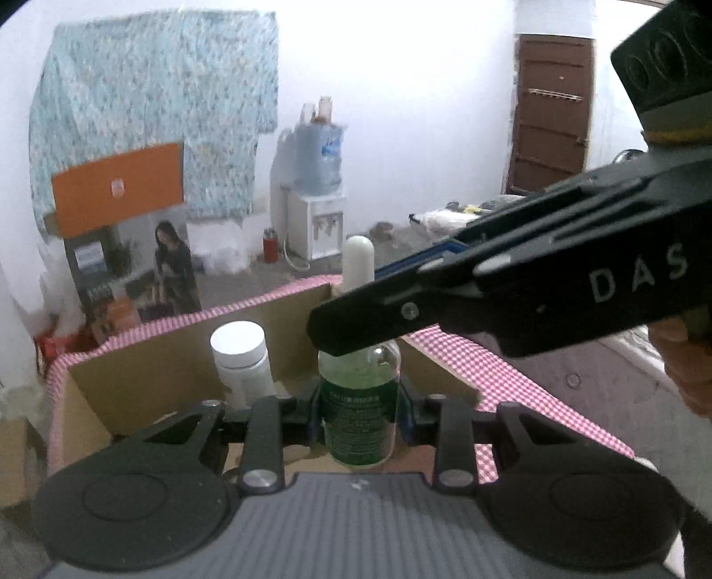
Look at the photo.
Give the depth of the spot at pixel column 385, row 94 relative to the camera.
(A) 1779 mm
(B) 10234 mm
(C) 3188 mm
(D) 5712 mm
A
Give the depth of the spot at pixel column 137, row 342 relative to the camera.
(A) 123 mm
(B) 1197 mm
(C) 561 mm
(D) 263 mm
D
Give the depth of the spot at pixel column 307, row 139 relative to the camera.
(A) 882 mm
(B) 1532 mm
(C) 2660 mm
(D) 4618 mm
B
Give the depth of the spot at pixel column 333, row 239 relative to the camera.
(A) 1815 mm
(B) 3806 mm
A
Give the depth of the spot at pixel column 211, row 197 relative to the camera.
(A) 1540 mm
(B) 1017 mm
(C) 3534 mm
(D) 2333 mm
A
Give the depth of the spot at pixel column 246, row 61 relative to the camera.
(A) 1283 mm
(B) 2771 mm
A
